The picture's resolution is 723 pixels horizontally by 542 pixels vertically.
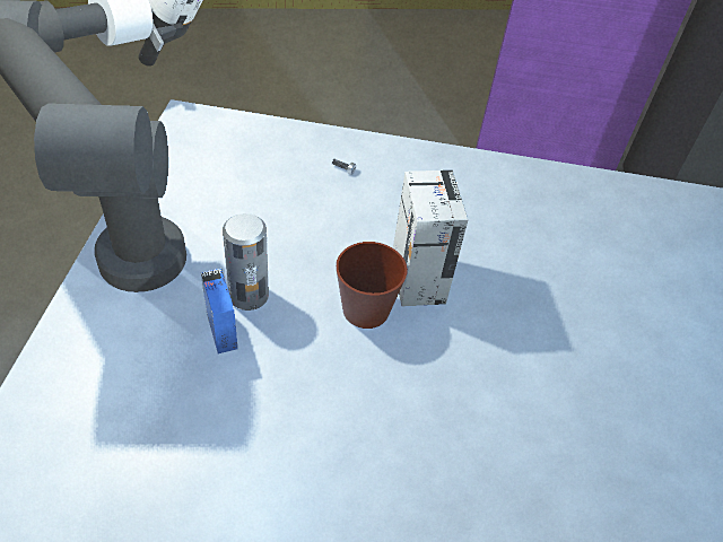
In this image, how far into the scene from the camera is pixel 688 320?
0.995 metres

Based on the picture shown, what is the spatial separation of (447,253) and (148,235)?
1.252 ft

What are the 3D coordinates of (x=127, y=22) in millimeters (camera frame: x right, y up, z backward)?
(-343, 364, -1040)

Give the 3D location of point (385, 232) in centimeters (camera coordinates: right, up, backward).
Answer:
(3.5, 5.7, -106.2)

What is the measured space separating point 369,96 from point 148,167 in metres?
2.154

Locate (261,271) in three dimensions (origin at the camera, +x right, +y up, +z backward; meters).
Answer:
(-0.125, -0.001, -0.899)

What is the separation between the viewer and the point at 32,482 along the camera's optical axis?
77.1 centimetres

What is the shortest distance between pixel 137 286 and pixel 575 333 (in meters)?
0.581

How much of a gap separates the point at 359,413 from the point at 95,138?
1.406ft

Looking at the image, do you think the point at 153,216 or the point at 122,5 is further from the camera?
the point at 122,5

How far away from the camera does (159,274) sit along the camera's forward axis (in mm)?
940

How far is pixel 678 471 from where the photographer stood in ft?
2.772

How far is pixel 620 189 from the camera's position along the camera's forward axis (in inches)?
45.77

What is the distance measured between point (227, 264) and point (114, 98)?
2096 mm

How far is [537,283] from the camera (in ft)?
3.338

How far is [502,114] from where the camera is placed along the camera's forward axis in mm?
2445

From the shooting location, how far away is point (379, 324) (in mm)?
943

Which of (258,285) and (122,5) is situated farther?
(122,5)

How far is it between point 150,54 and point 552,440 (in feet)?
2.911

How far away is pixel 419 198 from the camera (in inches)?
34.54
